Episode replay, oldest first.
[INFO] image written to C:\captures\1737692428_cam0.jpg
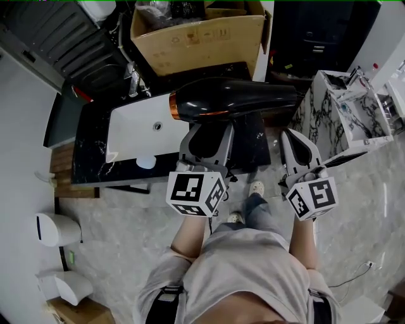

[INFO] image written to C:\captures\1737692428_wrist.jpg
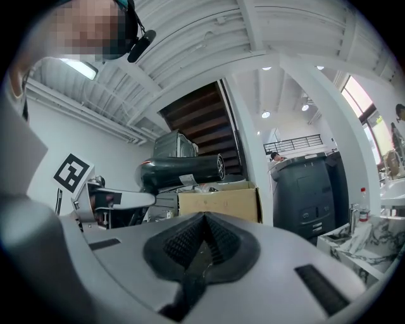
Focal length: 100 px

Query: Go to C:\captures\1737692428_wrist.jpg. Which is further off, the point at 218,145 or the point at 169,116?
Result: The point at 218,145 is the farther one.
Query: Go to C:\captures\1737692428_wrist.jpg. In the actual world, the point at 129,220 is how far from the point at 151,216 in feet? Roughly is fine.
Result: Estimated: 4 ft.
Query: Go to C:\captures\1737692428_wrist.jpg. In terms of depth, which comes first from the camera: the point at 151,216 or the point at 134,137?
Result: It's the point at 151,216.
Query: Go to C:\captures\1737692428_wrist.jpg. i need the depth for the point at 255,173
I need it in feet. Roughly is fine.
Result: It's 2 ft away.
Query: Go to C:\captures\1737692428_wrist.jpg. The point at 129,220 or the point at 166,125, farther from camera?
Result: It would be the point at 166,125.
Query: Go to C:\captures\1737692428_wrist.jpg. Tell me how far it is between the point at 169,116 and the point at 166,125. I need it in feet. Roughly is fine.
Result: approx 1 ft
